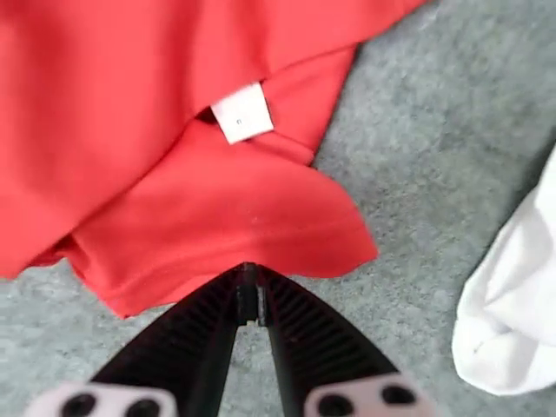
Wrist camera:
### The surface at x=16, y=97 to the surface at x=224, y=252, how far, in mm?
about 74 millimetres

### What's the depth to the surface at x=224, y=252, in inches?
about 5.3 inches

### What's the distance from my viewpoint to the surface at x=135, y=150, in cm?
about 10.8 centimetres

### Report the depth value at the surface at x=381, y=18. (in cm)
about 11.3 centimetres

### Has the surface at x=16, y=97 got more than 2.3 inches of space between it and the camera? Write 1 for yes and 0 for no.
1

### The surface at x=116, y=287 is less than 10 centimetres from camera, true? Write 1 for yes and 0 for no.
0

